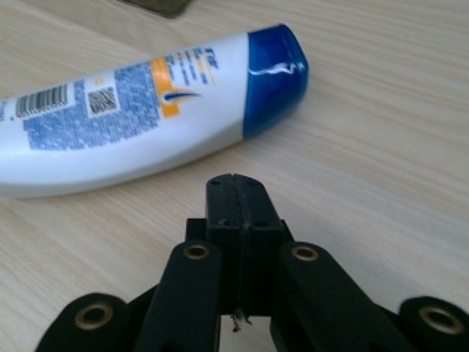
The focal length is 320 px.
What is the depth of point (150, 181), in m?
0.17
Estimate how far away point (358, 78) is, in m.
0.18
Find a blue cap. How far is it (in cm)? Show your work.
Pixel: (277, 60)
Endpoints: (274, 122), (279, 25)
Apparent size = √((279 - 274)² + (122 - 25)²) = 97 px
Physical size ≈ 4.6 cm
Distance from the camera = focal length × physical size / apparent size = 320 × 4.6 / 97 = 15.2 cm
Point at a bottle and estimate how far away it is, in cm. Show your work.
Pixel: (85, 135)
Endpoints: (123, 68), (152, 171)
Apparent size = √((152 - 123)² + (171 - 68)²) = 107 px
Physical size ≈ 5.0 cm
Distance from the camera = focal length × physical size / apparent size = 320 × 5.0 / 107 = 15.0 cm
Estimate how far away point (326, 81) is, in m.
0.18
